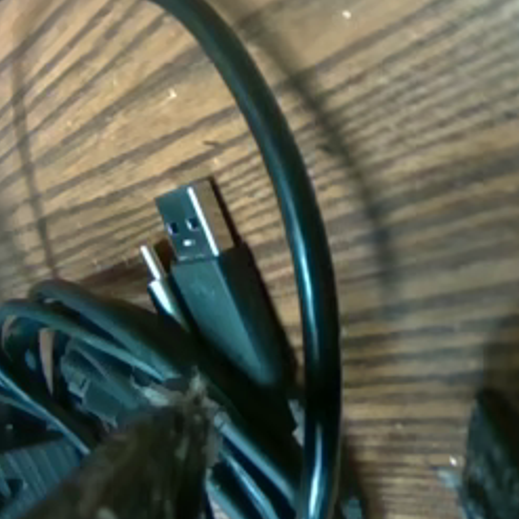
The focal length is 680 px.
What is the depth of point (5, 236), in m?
0.18
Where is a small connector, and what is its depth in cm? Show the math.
Position in the image: (215, 276)
Endpoints: (176, 189), (260, 386)
Apparent size = √((260 − 176)² + (386 − 189)²) = 214 px
Actual size ≈ 3.9 cm
Distance = focal length × actual size ÷ apparent size = 680 × 3.9 ÷ 214 = 12.4 cm
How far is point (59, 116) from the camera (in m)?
0.14
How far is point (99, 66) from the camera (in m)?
0.13
